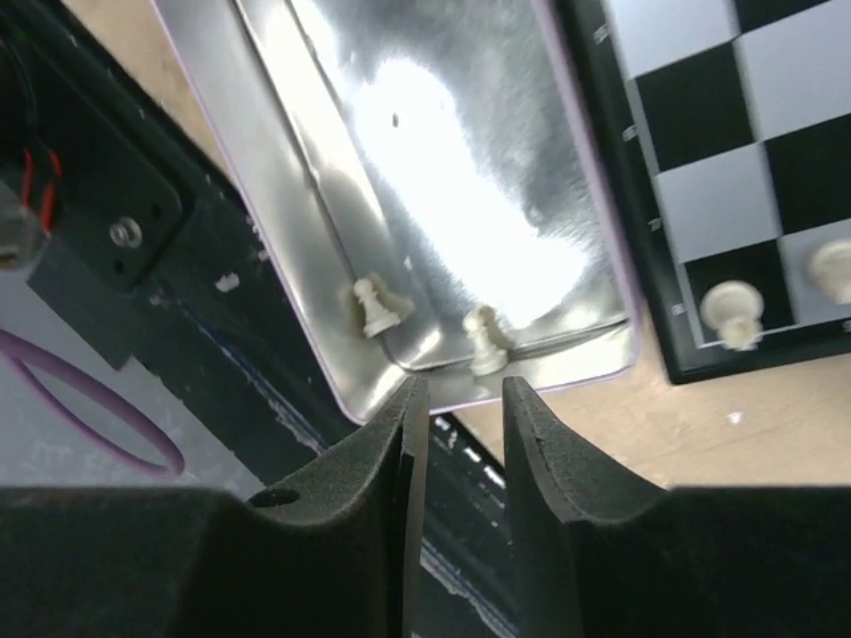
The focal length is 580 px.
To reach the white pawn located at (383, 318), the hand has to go left.
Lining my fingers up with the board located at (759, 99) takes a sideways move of 89 millimeters to the right.
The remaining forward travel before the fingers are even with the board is 81 millimeters.
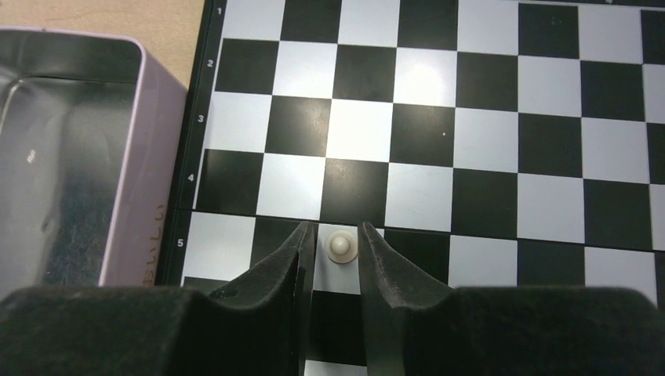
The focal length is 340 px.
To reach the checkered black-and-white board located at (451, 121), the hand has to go right.
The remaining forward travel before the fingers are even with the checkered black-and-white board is 54 millimeters.
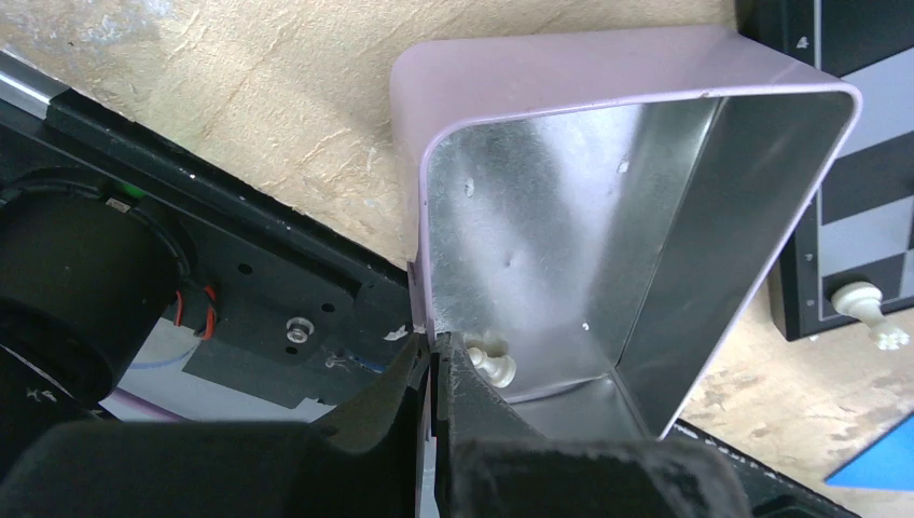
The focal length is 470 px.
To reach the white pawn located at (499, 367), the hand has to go right.
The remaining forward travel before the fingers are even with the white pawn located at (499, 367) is 35 millimeters.
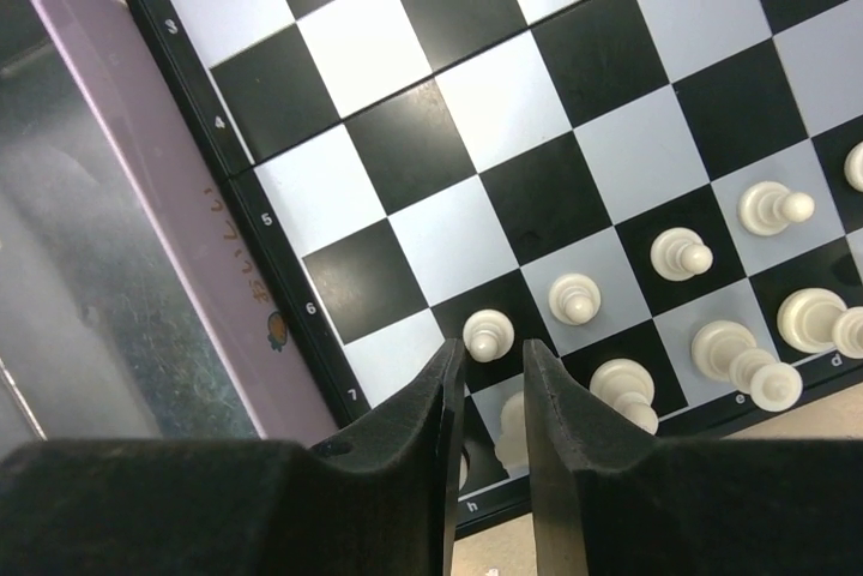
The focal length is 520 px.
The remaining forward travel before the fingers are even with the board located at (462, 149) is 53 millimeters.
